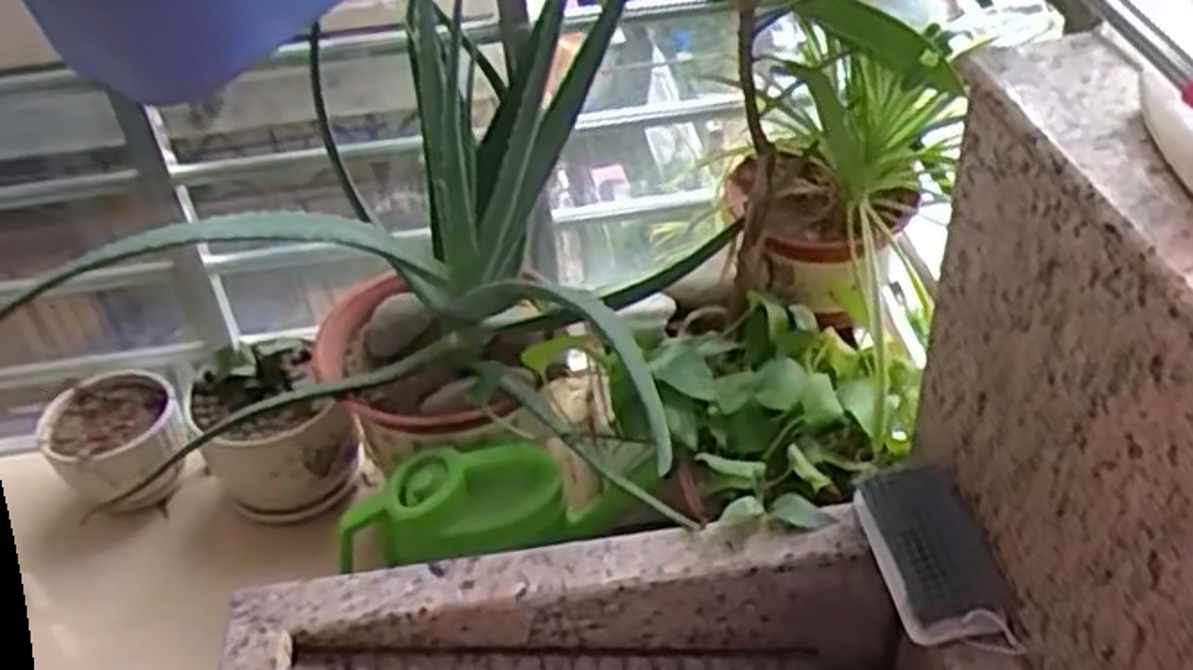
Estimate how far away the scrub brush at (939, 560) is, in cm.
75.1
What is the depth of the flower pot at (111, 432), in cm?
118.8
